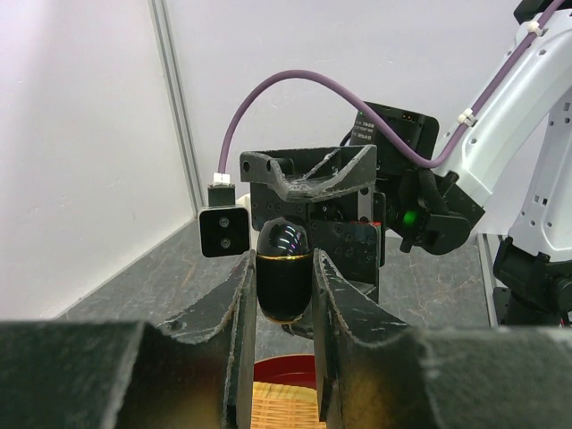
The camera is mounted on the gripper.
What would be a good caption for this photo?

A gripper holds a glossy dark object in front of another robot arm.

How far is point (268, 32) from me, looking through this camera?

The distance from the camera to point (268, 32) is 29.6 inches.

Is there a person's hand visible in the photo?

No, there is no person's hand in view.

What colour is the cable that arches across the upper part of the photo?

Purple

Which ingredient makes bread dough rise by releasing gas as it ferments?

Yeast

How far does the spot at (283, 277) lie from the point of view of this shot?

From where the picture was taken, the spot at (283, 277) is about 5.2 inches away.

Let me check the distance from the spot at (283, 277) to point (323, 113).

In the real scene, the spot at (283, 277) and point (323, 113) are separated by 27.4 inches, point to point.

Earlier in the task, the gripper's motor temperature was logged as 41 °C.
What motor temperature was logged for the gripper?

41 °C

